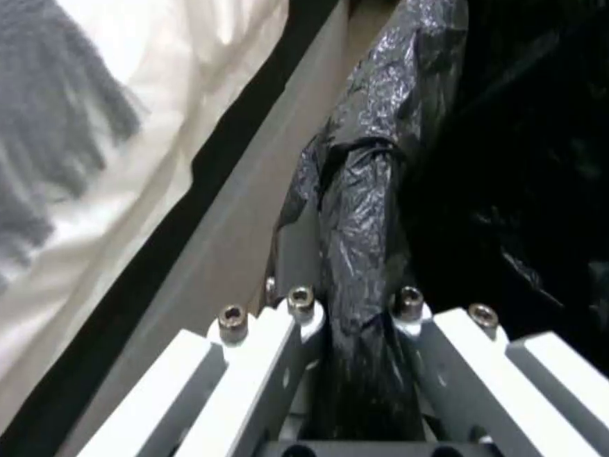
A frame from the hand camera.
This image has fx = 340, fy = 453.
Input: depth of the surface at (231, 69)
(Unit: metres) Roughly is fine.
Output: 0.47 m
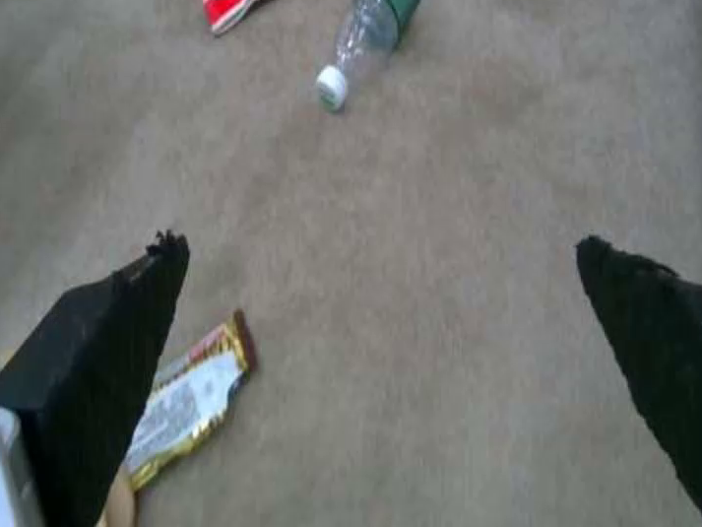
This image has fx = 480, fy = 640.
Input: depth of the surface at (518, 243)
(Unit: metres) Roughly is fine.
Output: 0.40 m
